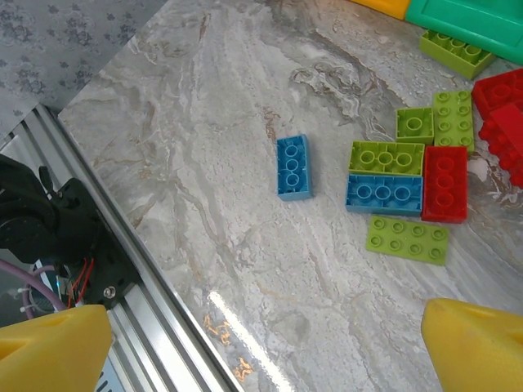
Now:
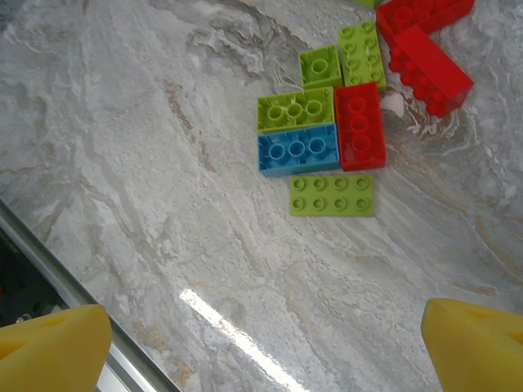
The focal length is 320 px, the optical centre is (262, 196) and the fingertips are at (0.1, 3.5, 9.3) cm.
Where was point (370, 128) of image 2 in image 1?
[455, 187]
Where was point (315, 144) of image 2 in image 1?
[399, 192]
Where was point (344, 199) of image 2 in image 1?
[420, 245]
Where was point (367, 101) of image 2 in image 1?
[455, 163]
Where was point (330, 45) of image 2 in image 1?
[426, 106]
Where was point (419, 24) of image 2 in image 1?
[516, 103]
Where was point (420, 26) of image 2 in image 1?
[517, 105]
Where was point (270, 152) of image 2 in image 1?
[357, 190]
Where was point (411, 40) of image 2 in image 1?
[506, 116]
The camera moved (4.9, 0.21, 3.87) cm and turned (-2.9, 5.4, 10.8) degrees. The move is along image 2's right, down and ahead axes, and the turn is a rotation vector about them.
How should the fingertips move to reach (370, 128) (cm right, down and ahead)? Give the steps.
Match in image 1: (455, 187)
Lens distortion: small
Corrected for the turn = (455, 187) rotated by (2.9, -5.4, -10.8) degrees = (411, 140)
Parallax in x = 411 - 370 = 41 px
Pixels from centre = 411 - 262 = 149 px
Depth = (focal length * move right - pixels from centre * move ahead) / parallax = (320 * 4.9 - 149 * 3.87) / 41 = (1568 - 576.63) / 41 = 991.37 / 41 = 24.2 cm
Right of the camera = (x - centre x) * depth / focal length = (370 - 262) * 24.2 / 320 = 8.2 cm
Down from the camera = (y - centre y) * depth / focal length = (128 - 196) * 24.2 / 320 = -5.1 cm
From the fingertips = (right, down, depth) - fingertips = (8.2, -5.1, 24.2) - (0.1, 3.5, 9.3) = (8.1, -8.6, 14.9) cm
Would closing now pinch that exact spot? no
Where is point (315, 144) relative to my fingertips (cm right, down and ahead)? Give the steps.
Match in image 1: (399, 192)
Lens distortion: small
Corrected for the turn = (399, 192) rotated by (2.9, -5.4, -10.8) degrees = (361, 154)
Parallax in x = 361 - 315 = 46 px
Pixels from centre = 361 - 262 = 99 px
Depth = (focal length * move right - pixels from centre * move ahead) / parallax = (320 * 4.9 - 99 * 3.87) / 46 = (1568 - 383.13) / 46 = 1184.87 / 46 = 25.8 cm
Right of the camera = (x - centre x) * depth / focal length = (315 - 262) * 25.8 / 320 = 4.3 cm
Down from the camera = (y - centre y) * depth / focal length = (144 - 196) * 25.8 / 320 = -4.2 cm
From the fingertips = (right, down, depth) - fingertips = (4.3, -4.2, 25.8) - (0.1, 3.5, 9.3) = (4.2, -7.7, 16.5) cm
Would closing now pinch that exact spot? no
